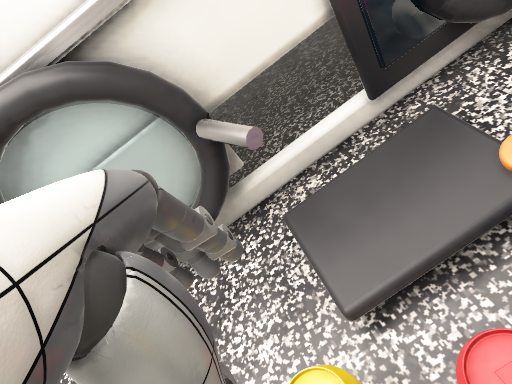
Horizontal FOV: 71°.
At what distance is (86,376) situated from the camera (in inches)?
3.07

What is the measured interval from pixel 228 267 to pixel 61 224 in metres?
0.415

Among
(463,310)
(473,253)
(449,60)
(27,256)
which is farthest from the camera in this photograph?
(449,60)

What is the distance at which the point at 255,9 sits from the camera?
36.7cm

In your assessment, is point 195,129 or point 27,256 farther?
point 195,129

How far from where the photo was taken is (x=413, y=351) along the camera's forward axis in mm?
313

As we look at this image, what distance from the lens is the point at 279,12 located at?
37.7 centimetres

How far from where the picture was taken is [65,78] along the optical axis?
30.4 centimetres

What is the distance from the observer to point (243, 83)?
0.413 meters

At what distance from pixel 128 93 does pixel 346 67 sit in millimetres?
412

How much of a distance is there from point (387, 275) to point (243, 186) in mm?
238

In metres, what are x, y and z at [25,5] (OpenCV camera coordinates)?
(-0.196, -0.159, 0.304)

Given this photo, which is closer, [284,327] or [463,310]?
[463,310]

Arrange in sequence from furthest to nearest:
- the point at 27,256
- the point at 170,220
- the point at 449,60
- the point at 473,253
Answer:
the point at 449,60, the point at 473,253, the point at 170,220, the point at 27,256

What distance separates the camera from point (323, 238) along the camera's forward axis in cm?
37.6

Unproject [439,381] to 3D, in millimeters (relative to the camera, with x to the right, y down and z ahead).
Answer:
(150, 155, 291)

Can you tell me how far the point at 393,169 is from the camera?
0.382 meters

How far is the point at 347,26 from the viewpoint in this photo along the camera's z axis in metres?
0.393

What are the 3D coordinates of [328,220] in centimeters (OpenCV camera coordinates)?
(7.9, 3.1, 38.6)

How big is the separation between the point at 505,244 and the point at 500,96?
19.6 centimetres

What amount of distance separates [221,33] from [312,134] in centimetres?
18.3

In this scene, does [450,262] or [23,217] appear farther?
[450,262]

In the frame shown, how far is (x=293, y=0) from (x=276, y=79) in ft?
1.099
